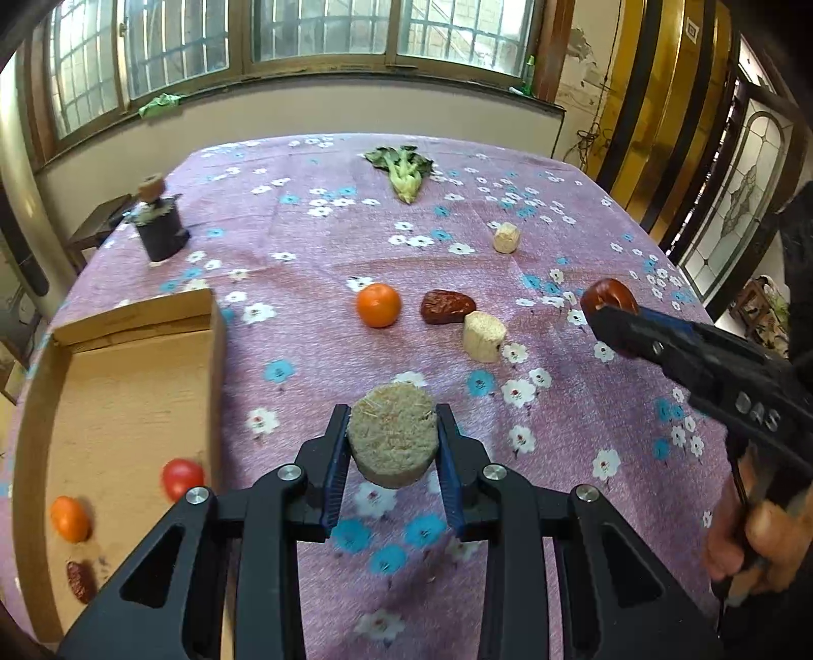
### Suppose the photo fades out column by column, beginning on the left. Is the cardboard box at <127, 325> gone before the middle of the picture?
Yes

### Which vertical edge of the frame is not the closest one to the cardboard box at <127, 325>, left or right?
Right

